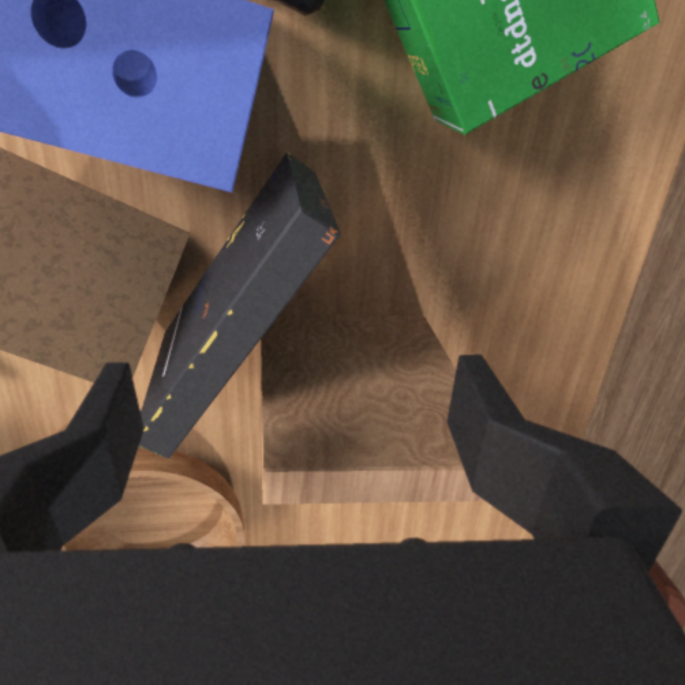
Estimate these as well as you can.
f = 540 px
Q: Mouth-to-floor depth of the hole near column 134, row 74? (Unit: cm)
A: Approximately 0.4 centimeters.
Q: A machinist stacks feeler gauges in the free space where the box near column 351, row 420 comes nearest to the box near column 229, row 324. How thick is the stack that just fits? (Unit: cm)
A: Approximately 1.7 centimeters.
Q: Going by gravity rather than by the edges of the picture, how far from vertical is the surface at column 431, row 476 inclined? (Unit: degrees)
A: Approximately 89°.
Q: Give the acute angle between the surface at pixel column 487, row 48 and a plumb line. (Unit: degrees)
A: Approximately 90°.
